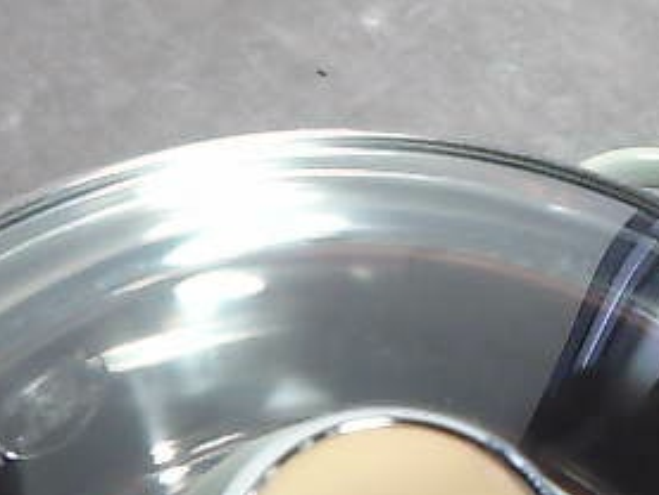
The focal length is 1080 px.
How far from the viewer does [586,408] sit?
23.2 centimetres

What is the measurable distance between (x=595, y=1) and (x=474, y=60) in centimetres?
6.9

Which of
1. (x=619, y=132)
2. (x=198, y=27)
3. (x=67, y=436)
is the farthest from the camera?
(x=198, y=27)

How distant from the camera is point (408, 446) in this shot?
0.446 feet

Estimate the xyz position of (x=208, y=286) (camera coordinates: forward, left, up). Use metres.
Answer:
(0.226, 0.025, -0.008)

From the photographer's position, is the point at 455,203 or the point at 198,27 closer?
the point at 455,203

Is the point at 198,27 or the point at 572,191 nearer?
the point at 572,191

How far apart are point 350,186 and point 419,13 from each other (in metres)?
0.257

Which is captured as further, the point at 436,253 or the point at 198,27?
the point at 198,27

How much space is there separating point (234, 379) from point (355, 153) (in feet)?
0.181

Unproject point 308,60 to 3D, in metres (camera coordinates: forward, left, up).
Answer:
(0.450, 0.009, 0.077)

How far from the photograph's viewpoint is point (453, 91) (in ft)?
1.445

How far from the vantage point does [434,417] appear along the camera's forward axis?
141 millimetres

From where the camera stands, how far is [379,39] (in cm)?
45.7

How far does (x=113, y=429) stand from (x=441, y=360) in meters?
0.070

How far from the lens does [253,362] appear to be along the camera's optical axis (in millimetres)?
230

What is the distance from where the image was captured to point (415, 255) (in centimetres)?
23.0

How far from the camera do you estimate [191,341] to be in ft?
0.743

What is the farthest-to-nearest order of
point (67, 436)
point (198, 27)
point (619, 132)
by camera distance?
point (198, 27)
point (619, 132)
point (67, 436)

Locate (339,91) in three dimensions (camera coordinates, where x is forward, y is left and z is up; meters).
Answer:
(0.439, -0.004, 0.063)

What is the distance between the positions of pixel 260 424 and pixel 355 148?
6.3cm

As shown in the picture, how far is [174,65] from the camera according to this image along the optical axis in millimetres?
446

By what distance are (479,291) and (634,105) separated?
0.235 meters
